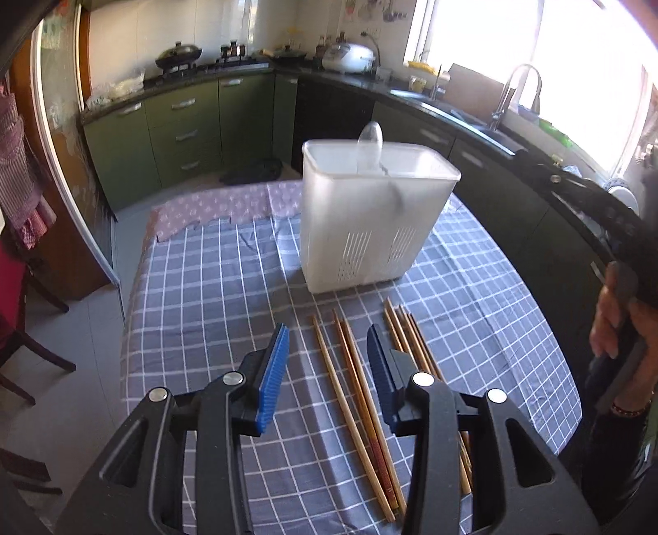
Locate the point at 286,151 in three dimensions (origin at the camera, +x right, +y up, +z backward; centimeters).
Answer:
(-28.8, 84.4, -165.3)

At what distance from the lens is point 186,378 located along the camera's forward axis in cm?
21.1

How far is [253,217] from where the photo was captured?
37.2cm

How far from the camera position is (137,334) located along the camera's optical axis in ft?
0.747

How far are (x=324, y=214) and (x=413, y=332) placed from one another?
0.172 metres

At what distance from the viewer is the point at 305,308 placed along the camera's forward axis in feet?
0.932

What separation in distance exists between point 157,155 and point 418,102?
59.02 inches

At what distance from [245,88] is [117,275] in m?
1.359

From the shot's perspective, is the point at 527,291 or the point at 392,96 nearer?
the point at 527,291

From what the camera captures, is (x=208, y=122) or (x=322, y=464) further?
(x=208, y=122)

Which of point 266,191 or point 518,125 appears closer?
point 266,191

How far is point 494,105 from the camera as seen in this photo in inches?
33.95

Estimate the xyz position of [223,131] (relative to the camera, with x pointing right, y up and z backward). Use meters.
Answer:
(-0.695, 0.925, -1.413)

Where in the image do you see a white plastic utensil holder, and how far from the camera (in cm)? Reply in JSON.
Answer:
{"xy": [370, 218], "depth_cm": 21.5}

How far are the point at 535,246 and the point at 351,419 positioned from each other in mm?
835

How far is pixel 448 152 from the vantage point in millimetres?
775

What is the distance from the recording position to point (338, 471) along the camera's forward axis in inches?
6.93

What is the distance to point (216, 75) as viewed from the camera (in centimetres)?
107.8

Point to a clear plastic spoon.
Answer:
[370, 142]

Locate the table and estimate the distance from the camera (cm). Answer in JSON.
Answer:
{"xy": [206, 296], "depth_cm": 27.6}
